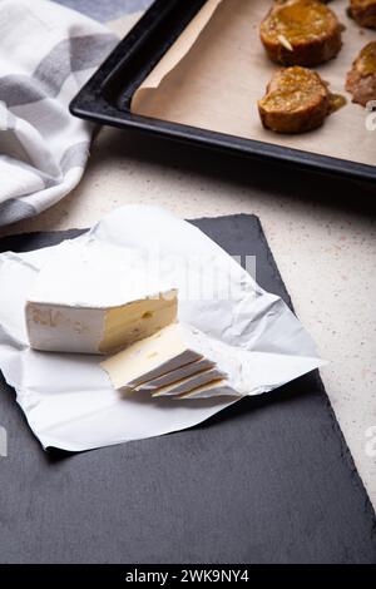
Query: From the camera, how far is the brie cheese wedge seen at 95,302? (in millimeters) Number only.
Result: 829
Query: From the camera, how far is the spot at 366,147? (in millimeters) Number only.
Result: 971
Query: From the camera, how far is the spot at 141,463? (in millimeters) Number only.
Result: 807
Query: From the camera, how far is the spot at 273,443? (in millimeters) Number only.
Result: 813
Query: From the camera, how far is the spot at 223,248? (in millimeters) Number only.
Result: 923
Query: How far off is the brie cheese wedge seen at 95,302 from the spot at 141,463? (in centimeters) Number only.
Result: 10.2
